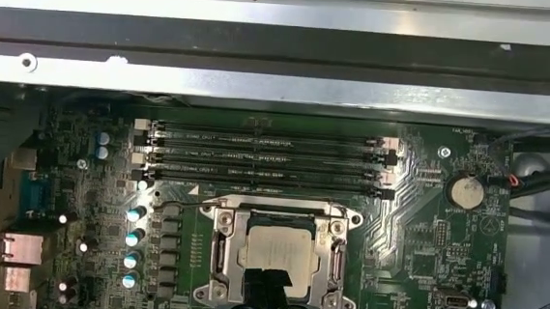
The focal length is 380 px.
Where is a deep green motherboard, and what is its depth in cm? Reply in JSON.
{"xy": [143, 197], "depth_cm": 24.8}
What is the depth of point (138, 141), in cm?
23.2
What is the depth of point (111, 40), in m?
0.10
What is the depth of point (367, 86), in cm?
9.4
